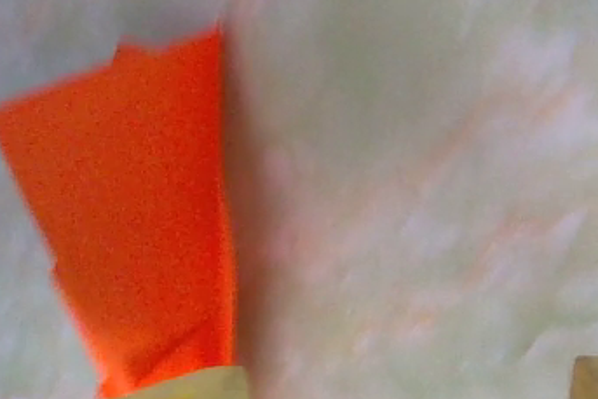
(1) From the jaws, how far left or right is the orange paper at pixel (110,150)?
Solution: Left by 9.7 cm.
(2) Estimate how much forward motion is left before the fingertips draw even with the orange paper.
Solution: Around 13.2 cm.
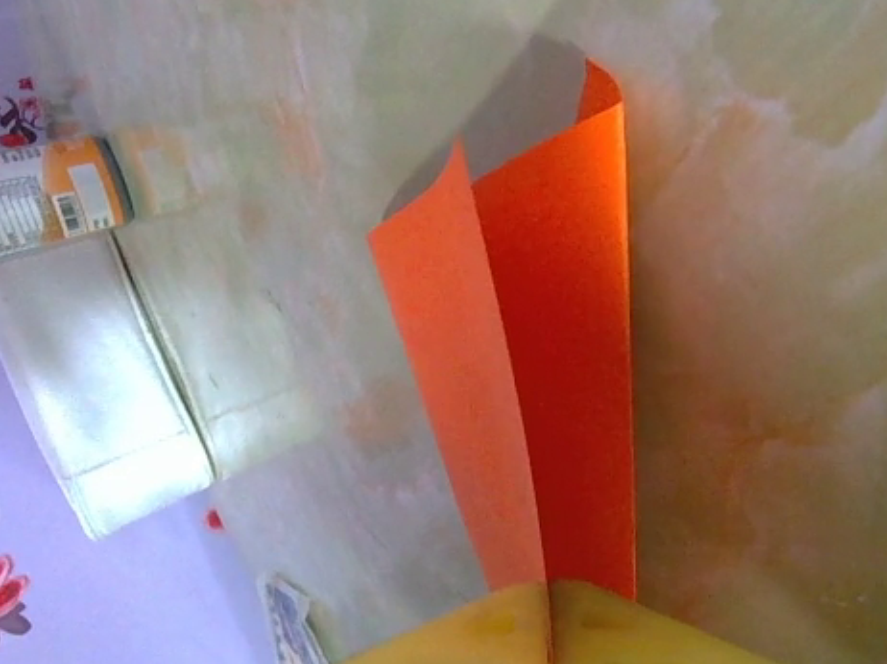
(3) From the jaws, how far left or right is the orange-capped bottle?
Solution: Left by 27.7 cm.
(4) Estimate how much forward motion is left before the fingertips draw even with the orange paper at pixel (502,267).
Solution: Around 3.0 cm.
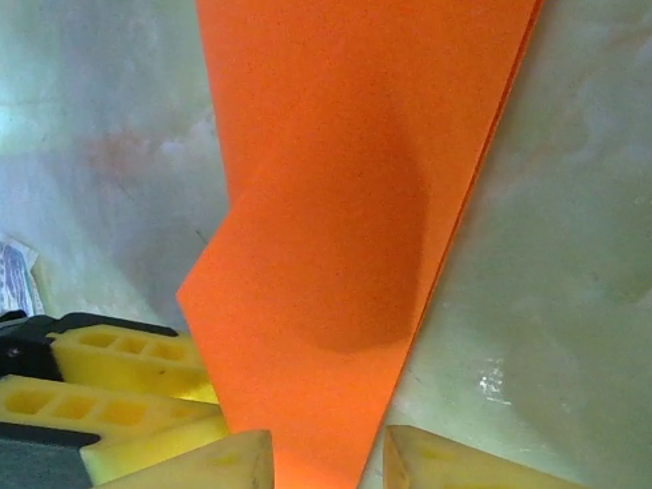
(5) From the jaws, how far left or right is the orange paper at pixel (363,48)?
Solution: Right by 0.7 cm.
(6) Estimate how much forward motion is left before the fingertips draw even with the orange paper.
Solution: Around 3.8 cm.
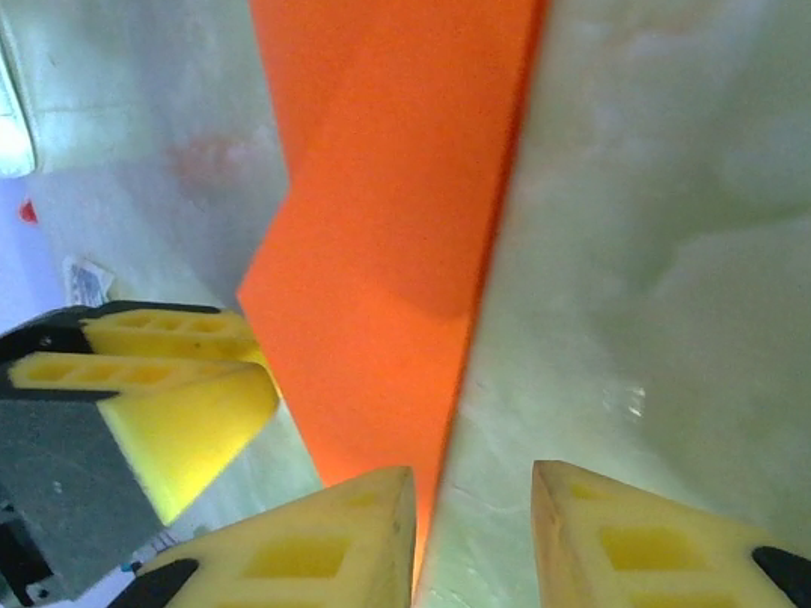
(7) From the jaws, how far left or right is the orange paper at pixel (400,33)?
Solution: Left by 1.4 cm.
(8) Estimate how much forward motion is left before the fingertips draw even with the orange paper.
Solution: Around 4.9 cm.
